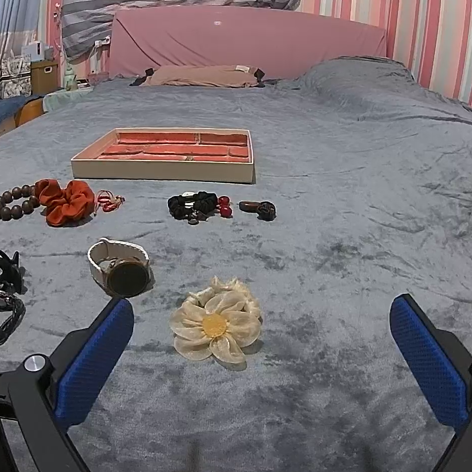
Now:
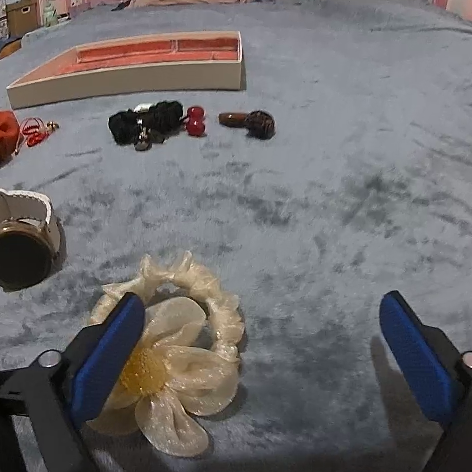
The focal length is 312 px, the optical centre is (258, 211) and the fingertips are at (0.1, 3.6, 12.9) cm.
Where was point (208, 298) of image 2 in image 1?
[244, 297]
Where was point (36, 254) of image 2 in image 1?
[141, 277]
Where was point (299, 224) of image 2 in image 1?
[289, 269]
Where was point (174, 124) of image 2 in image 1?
[212, 209]
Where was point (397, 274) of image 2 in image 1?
[345, 296]
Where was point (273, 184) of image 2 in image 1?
[274, 248]
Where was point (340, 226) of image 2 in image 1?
[313, 271]
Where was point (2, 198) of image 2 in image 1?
[104, 244]
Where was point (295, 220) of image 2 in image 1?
[287, 267]
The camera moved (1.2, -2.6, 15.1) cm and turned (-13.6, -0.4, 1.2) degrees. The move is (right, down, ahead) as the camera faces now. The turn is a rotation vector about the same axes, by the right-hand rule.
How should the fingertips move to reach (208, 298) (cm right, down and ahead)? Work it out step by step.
Same point in image 1: (244, 297)
Lens distortion: small
Corrected for the turn = (244, 297) rotated by (13.6, 0.4, -1.2) degrees = (248, 221)
Disparity in y = 221 - 298 = -77 px
Pixels from centre = 221 - 211 = 10 px
Depth = (focal length * move down - pixels from centre * move ahead) / disparity = (312 * (-2.6) - 10 * 15.1) / (-77) = (-811.2 - 151) / (-77) = -962.2 / (-77) = 12.5 cm
Right of the camera = (x - centre x) * depth / focal length = (208 - 258) * 12.5 / 312 = -2.0 cm
Down from the camera = (y - centre y) * depth / focal length = (298 - 211) * 12.5 / 312 = 3.5 cm
From the fingertips = (right, down, depth) - fingertips = (-2.0, 3.5, 12.5) - (0.1, 3.6, 12.9) = (-2.1, -0.1, -0.4) cm
Would closing now pinch that exact spot? maybe
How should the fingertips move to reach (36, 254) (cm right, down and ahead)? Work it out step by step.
Same point in image 1: (141, 277)
Lens distortion: too large to triangulate
Depth: about 13.9 cm
Right of the camera: about -12.3 cm
Down from the camera: about 2.4 cm
From the fingertips = (right, down, depth) - fingertips = (-12.3, 2.4, 13.9) - (0.1, 3.6, 12.9) = (-12.4, -1.2, 1.0) cm
Would closing now pinch that exact spot? no
